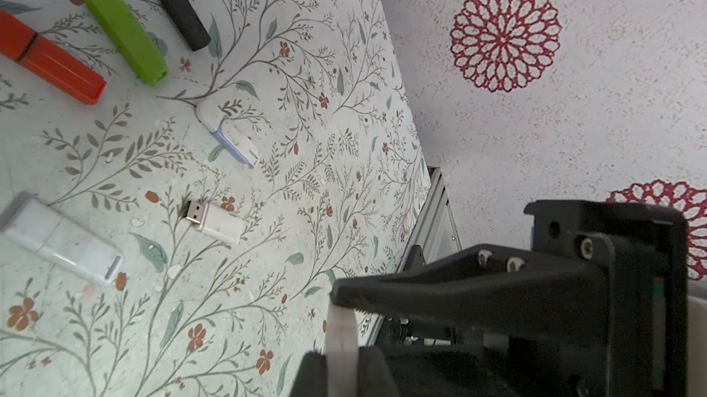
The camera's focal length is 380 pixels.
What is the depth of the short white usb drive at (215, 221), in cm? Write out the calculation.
True size ≈ 4.4 cm
Edge pixels: (186, 207), (241, 234)
Apparent size = √((241 − 186)² + (234 − 207)²) = 61 px
Depth = focal length × true size / apparent size = 380 × 4.4 / 61 = 27.4 cm
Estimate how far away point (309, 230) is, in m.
0.368
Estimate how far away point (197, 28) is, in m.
0.274
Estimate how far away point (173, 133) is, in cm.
25.5
